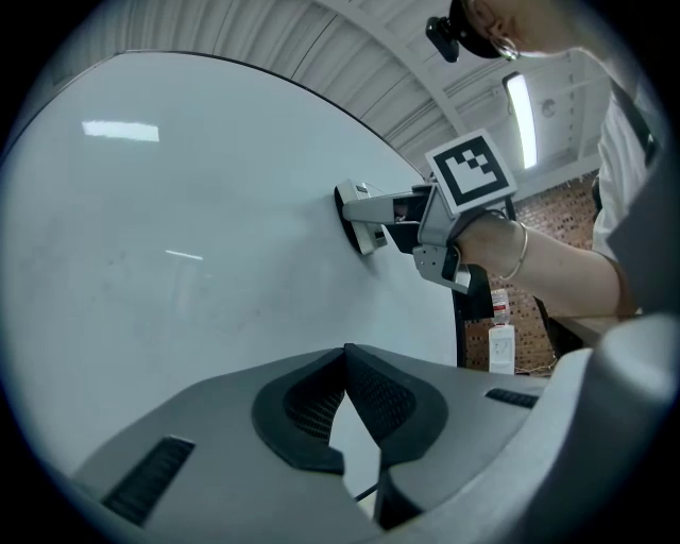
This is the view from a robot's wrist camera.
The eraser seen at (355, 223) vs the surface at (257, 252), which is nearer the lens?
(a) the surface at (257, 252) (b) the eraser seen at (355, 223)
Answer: a
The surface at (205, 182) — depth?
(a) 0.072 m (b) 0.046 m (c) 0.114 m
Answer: c
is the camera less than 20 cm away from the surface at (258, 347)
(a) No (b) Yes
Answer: b
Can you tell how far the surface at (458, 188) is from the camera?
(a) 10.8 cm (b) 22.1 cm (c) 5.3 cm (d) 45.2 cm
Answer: a
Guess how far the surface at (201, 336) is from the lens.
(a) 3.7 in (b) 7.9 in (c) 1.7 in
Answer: a
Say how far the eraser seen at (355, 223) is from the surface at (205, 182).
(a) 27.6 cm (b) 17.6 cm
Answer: b
